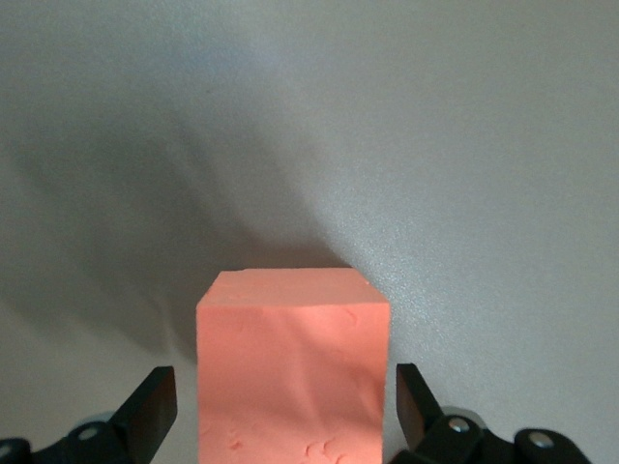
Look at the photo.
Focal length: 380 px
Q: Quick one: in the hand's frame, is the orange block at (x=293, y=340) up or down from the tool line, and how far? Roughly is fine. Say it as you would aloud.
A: three centimetres up
